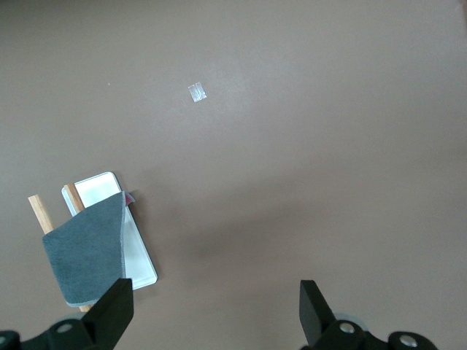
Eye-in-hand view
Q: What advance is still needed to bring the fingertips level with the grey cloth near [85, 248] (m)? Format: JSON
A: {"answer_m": 0.270}
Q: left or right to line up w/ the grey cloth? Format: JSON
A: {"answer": "left"}
